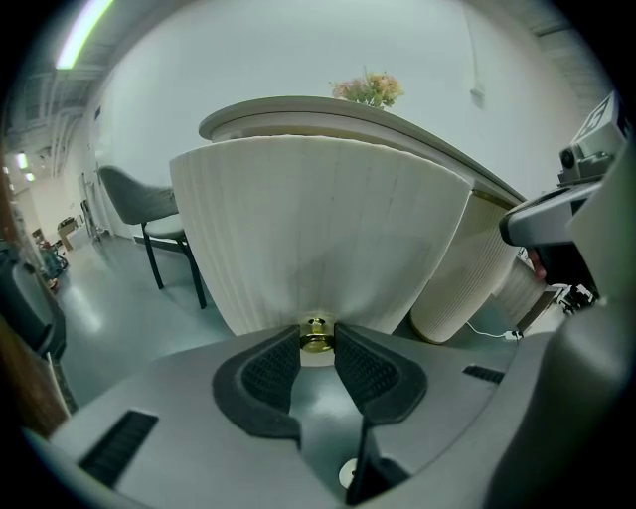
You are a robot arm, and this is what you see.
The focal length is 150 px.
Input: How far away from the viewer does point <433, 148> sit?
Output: 17.1 centimeters
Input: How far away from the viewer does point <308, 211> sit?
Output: 7.4 centimeters
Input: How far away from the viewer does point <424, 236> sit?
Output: 8.0 centimeters
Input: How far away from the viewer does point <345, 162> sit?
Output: 6.2 centimeters
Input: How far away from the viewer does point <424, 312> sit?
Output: 65.4 centimeters
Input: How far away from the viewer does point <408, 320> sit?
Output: 77.0 centimeters
